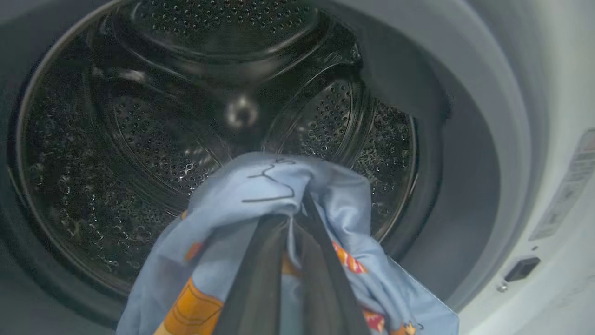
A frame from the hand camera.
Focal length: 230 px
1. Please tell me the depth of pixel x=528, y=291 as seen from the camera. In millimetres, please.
149 mm
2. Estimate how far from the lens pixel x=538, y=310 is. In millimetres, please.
150 mm
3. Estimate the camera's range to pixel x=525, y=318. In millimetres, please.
155 mm
